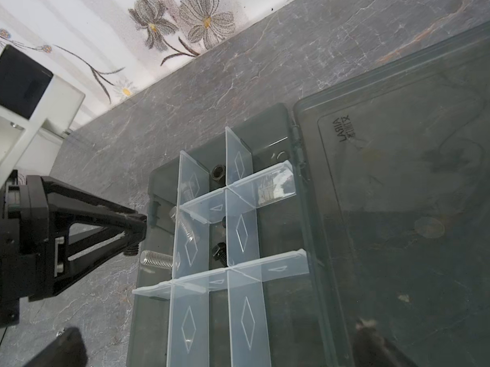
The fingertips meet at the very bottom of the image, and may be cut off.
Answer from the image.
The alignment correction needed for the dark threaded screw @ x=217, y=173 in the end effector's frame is 2 mm right and 48 mm down.
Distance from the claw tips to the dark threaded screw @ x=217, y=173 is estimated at 261 mm.
